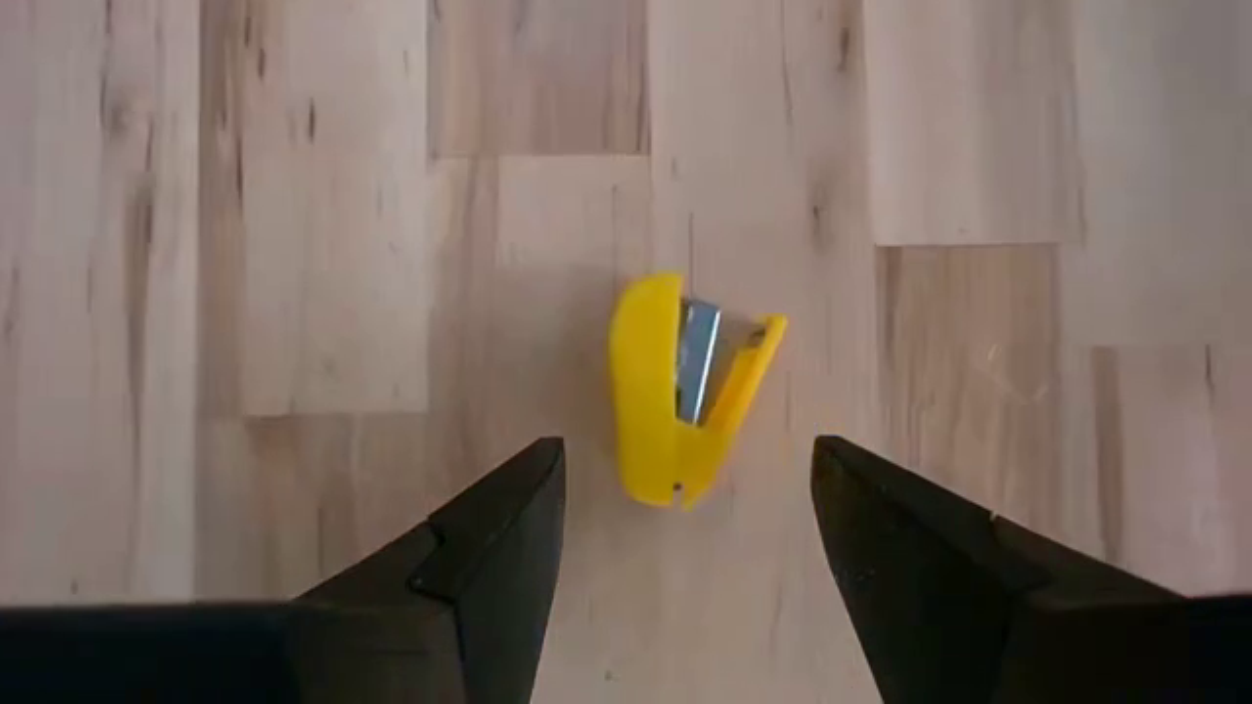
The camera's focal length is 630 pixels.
Planning a pinch grasp on the small yellow stapler: how wide is it?
Answer: 25 millimeters.
Could you estimate how far the small yellow stapler is from the camera?
Answer: 111 millimeters.
Need the small yellow stapler's length.
Answer: 36 millimeters.
